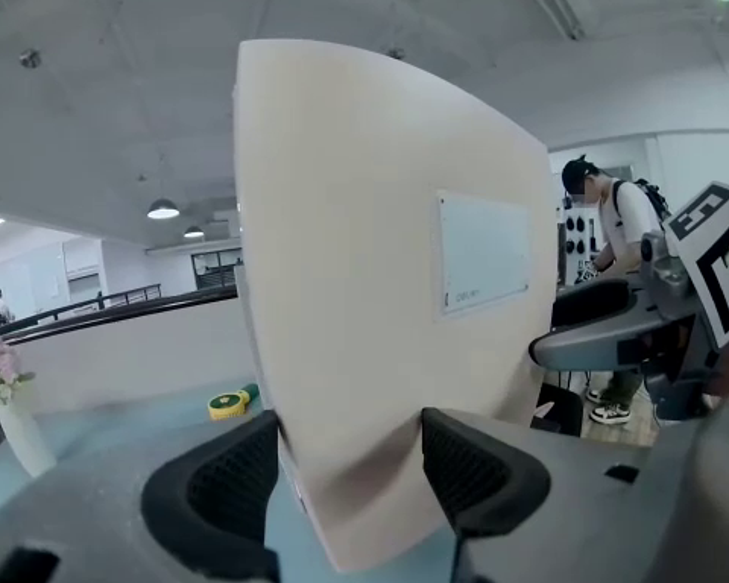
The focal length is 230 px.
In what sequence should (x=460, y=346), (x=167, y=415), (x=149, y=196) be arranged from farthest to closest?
1. (x=149, y=196)
2. (x=167, y=415)
3. (x=460, y=346)

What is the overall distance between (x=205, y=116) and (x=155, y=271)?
16.431 feet

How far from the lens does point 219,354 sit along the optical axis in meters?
0.56

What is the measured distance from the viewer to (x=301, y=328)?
0.230ft

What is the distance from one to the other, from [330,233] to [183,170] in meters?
5.48

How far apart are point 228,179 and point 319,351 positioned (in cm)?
600.4

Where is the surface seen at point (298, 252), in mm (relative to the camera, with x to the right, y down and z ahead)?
(-20, -12, 68)

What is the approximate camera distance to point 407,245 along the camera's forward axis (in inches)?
3.46

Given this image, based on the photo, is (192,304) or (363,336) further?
(192,304)

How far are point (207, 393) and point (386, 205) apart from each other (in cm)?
67.8

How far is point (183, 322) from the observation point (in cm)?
50.4

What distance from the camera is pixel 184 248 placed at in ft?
17.41

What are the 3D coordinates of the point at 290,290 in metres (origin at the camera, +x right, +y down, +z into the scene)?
(-0.023, 0.000, 0.068)

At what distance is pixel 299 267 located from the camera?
6.8 cm

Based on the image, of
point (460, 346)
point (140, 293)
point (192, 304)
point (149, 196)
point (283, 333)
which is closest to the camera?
point (283, 333)

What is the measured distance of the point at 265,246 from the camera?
62 millimetres

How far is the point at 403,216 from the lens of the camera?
0.09 metres

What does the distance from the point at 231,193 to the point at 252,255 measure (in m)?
6.70

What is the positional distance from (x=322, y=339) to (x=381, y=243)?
1.57 inches

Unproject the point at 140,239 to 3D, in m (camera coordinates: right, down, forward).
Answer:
(-6.026, -1.484, 4.506)

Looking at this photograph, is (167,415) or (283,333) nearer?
(283,333)

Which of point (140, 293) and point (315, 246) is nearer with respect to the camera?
point (315, 246)

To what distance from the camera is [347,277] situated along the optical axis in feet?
0.25
